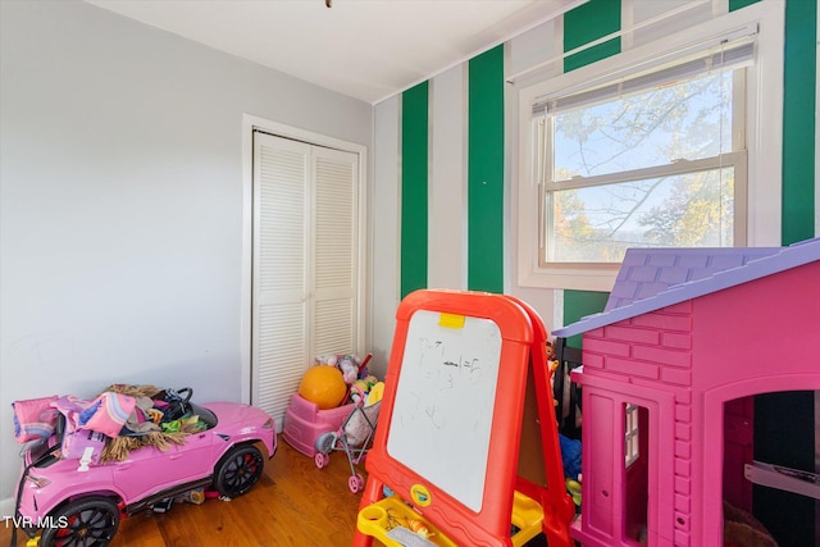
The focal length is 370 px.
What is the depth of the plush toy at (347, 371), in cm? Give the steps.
Edge pixels: (347, 355), (347, 384)
Physical size ≈ 21.4 cm
Size in pixels = 384 − 355 = 29 px
Distance from the camera = focal length × physical size ÷ size in pixels = 370 × 21.4 ÷ 29 = 273.0 cm
